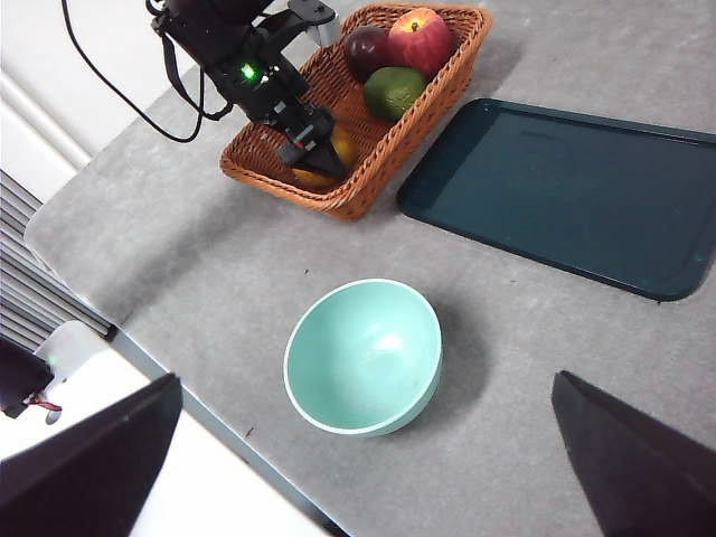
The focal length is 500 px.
What horizontal direction, left or right, takes the green fruit at pixel x=395, y=92 to the tray at pixel x=572, y=191 in this picture? right
Please indicate whether the yellow-brown fruit is to the left or right of the robot's gripper in the image. left
Down or up in the picture: which way must the bowl at pixel x=365, y=356 go to end up at the tray at pixel x=572, y=191? up
I need the tray at pixel x=572, y=191 at the bowl at pixel x=365, y=356. Do I move it left or right in the picture? left
Hey, the place where the basket at pixel x=358, y=185 is: how would the yellow-brown fruit at pixel x=344, y=145 have to move to get there, in the camera's left/right, up/down and forward/back? In millimetres, please. Count right and up and forward as positive. (16, -49, -57)
In the camera frame, which vertical direction should the end effector take to move away from the green fruit at pixel x=395, y=92: up or down? down
